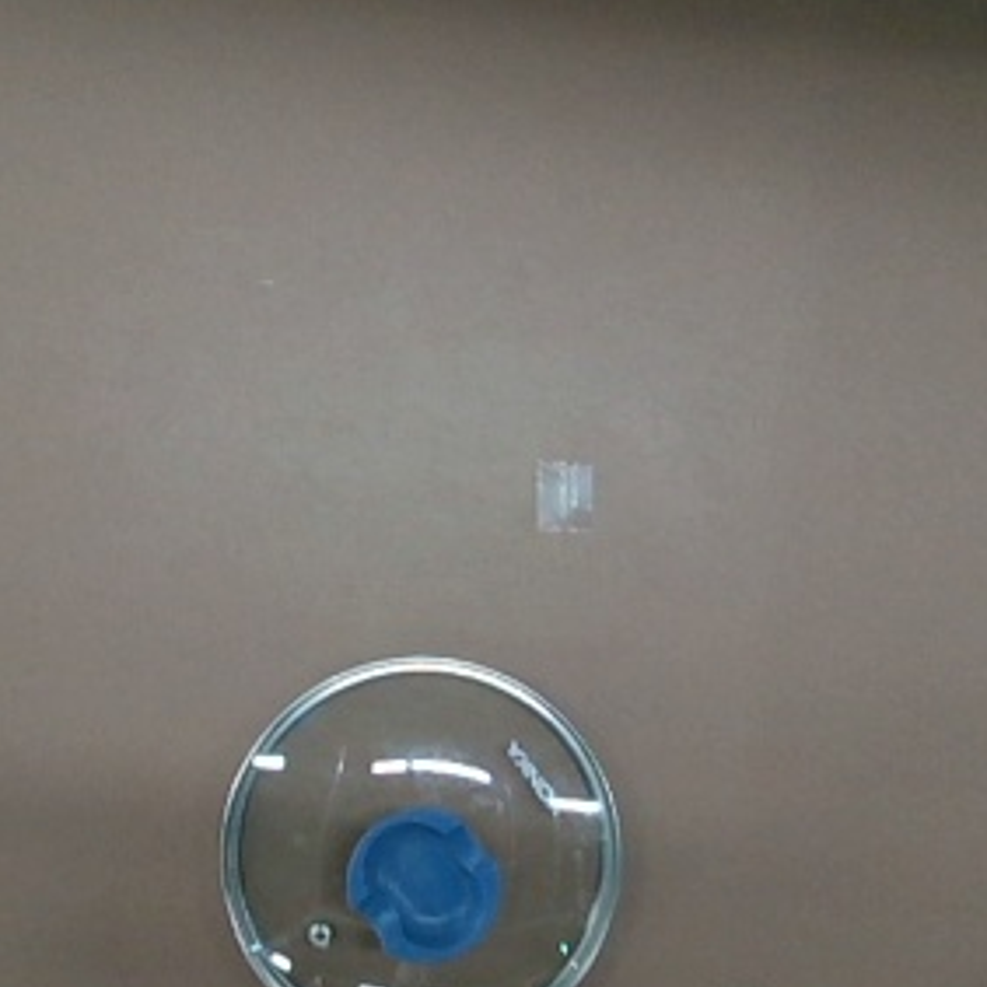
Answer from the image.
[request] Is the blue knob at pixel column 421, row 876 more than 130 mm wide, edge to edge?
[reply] no
